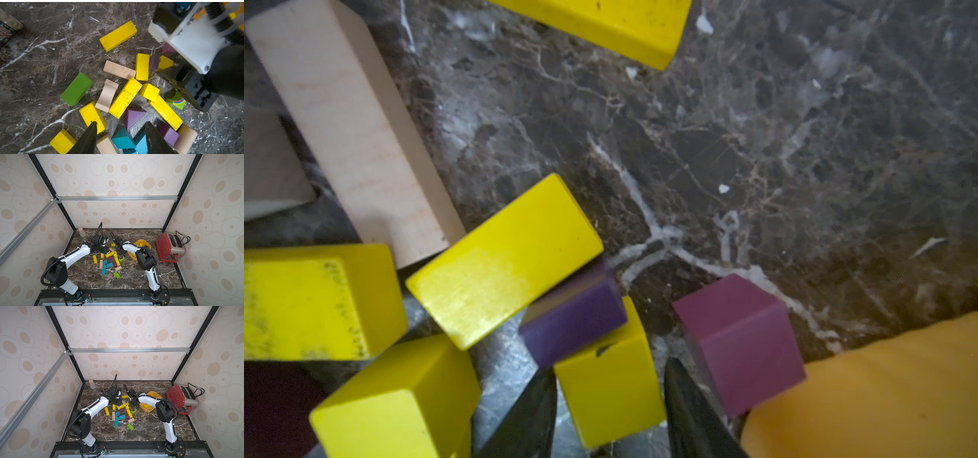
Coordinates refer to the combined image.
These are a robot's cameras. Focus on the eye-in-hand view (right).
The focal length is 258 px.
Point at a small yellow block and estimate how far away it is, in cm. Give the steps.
Location: (609, 396)
Edges: (562, 390), (652, 357)
Apparent size = sqrt((652 - 562)^2 + (390 - 357)^2) = 96 px
Physical size: about 2.8 cm
Depth = focal length * physical size / apparent size = 258 * 2.8 / 96 = 7.5 cm
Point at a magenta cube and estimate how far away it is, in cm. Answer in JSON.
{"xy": [740, 337], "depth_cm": 8.2}
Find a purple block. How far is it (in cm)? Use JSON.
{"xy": [574, 321], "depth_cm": 7.5}
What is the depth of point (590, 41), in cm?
9.2
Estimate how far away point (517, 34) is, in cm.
8.9
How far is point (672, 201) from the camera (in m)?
0.103
